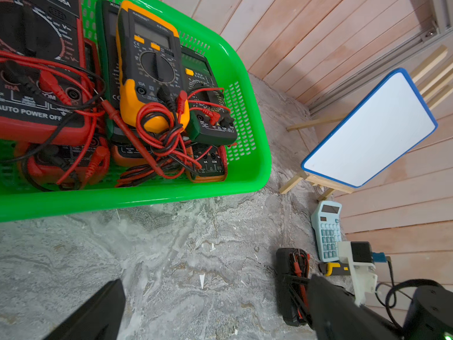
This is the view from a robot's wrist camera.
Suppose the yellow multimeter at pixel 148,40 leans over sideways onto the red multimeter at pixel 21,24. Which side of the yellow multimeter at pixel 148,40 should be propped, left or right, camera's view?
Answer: left
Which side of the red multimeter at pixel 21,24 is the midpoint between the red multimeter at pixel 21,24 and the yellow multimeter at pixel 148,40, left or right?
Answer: right
